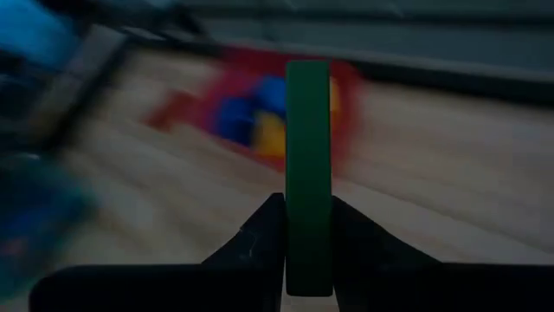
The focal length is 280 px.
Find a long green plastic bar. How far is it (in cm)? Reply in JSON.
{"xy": [308, 128], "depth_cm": 9.3}
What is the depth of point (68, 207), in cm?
40.4
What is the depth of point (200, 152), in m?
0.397
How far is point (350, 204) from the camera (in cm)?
29.3
